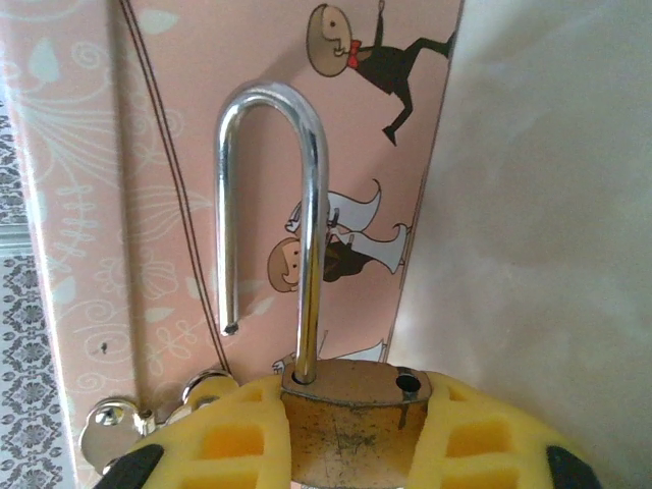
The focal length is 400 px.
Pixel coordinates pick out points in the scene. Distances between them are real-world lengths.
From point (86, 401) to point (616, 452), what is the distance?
0.12 meters

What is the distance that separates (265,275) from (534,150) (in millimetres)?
74

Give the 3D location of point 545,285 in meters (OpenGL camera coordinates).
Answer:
(0.044, -0.007, -0.079)

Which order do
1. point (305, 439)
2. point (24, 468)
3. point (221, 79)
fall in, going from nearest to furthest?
point (305, 439) → point (221, 79) → point (24, 468)

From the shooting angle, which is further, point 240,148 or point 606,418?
point 240,148

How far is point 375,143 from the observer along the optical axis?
0.11 meters

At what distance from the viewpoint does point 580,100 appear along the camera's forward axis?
0.232 ft

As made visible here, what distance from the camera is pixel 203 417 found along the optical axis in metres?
0.07

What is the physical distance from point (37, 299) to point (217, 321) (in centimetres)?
68.1

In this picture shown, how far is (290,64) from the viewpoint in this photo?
0.09 m

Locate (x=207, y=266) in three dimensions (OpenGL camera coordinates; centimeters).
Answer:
(-3.2, -0.5, -10.7)

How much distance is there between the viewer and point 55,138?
80 millimetres

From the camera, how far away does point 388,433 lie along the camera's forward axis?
74 mm

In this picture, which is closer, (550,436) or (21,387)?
(550,436)

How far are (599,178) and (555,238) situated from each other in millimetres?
13

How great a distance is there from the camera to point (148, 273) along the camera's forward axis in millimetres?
102

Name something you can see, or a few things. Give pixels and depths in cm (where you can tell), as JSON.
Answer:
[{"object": "padlock", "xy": [352, 423], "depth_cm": 7.0}, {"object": "pink tin", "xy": [131, 204], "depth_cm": 9.3}, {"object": "thin silver shackle", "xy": [307, 204]}]

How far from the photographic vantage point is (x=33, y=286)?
25.26 inches
